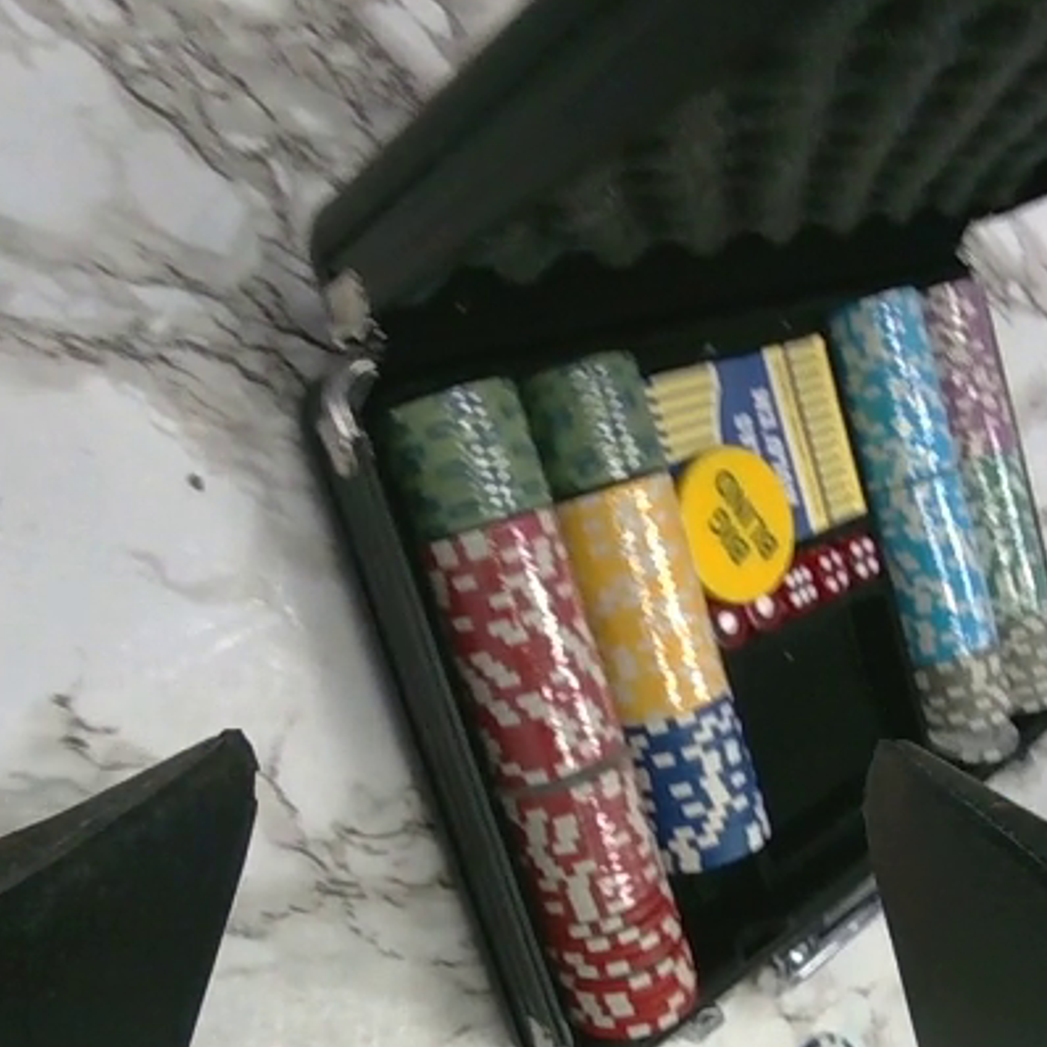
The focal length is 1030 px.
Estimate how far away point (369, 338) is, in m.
0.25
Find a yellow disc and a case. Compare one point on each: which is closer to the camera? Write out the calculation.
Yellow disc: pixel (737, 516), depth ~ 33.0 cm
Case: pixel (661, 177), depth ~ 23.3 cm
Compare the depths: 23.3 < 33.0
Closer to the camera: case
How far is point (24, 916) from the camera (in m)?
0.09
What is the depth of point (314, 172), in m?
0.28
